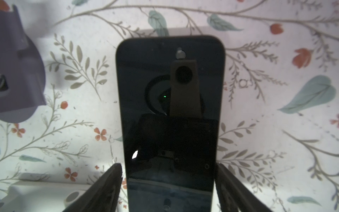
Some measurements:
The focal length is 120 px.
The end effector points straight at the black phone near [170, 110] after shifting 0.1 in right and 1.8 in up.
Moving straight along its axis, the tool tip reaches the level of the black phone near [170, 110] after 0.4 in.
